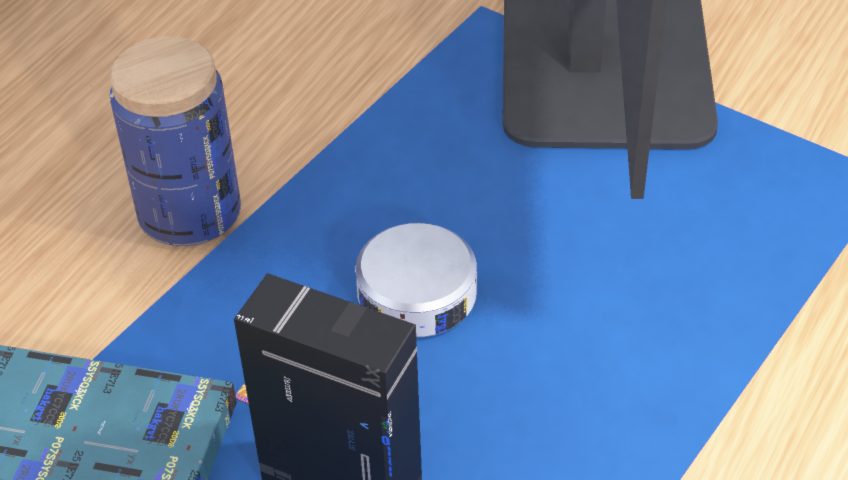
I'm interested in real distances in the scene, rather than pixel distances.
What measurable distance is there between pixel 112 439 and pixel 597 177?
0.423 metres

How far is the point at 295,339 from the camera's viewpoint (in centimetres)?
83.0

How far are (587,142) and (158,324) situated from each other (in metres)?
0.361

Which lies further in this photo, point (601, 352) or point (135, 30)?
point (135, 30)

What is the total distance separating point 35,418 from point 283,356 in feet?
0.716

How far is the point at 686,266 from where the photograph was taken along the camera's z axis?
3.548 feet

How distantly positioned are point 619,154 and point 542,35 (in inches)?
5.81

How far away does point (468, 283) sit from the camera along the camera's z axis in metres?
1.031

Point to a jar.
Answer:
(175, 140)

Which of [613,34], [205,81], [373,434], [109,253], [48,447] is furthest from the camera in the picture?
[613,34]

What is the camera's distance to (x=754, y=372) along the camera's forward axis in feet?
3.322

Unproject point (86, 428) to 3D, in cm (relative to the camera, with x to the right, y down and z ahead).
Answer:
(-21.8, 12.2, 96.3)

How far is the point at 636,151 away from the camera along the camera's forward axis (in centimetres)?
91.6

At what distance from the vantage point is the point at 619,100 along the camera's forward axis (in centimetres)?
119.4

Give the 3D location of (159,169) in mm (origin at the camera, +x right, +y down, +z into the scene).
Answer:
(-186, -49, 1044)

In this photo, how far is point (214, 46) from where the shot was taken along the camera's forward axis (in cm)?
127.1

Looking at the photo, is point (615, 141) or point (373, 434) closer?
point (373, 434)

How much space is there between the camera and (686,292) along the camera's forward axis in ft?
3.491
